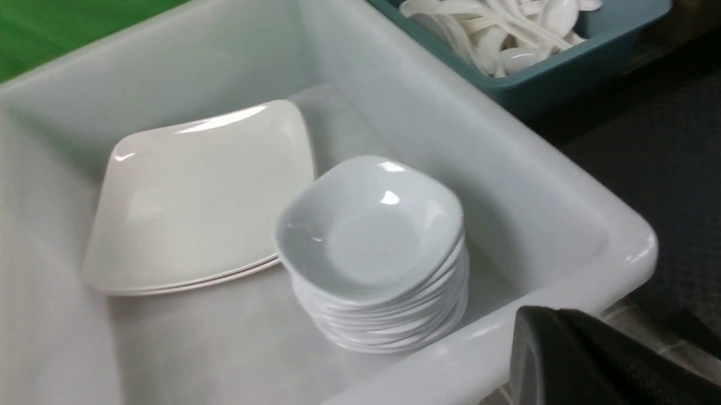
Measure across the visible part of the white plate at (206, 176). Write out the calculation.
Actual size ≈ 24.4 cm
Opposite edges: (93, 225), (314, 173)
Size in pixels = √((314 - 93)² + (225 - 173)²) = 227 px
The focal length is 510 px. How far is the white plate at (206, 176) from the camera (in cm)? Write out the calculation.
Depth = focal length · actual size / size in pixels = 510 · 24.4 / 227 = 54.8 cm
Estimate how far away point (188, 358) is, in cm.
45.2
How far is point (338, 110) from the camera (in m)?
0.636
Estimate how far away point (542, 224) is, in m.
0.340
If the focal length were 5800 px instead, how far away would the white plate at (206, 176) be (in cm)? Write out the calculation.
Depth = focal length · actual size / size in pixels = 5800 · 24.4 / 227 = 623.4 cm
